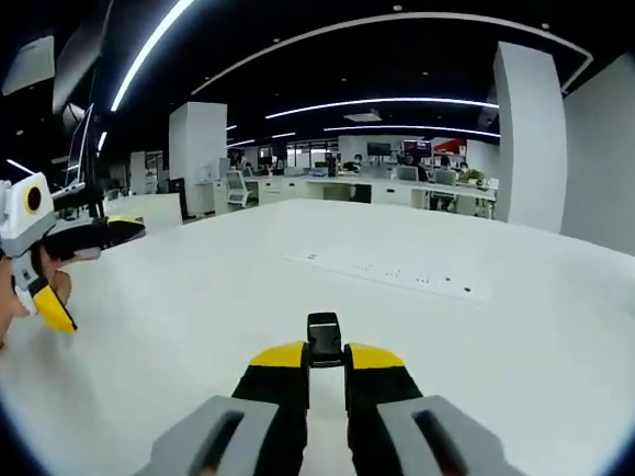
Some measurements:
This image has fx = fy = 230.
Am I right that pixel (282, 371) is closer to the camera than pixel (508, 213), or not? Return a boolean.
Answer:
True
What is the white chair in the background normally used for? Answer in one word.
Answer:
Sitting
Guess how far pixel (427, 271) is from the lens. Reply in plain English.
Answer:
Maybe 31.1 cm.
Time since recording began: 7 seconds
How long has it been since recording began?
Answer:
It has been 7 seconds since recording began.
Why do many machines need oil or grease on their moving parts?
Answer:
Oil or grease reduces friction and wear between the moving parts.
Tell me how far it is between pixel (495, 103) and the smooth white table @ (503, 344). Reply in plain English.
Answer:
Estimated: 477.7 cm.
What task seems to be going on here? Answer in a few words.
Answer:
Handling a small black object
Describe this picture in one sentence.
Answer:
A gripper with black and yellow fingertips is over a large white surface with a long white strip on it, while another gripper is at the left and people sit at desks in an office behind.
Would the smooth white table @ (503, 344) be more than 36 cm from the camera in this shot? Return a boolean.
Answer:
False
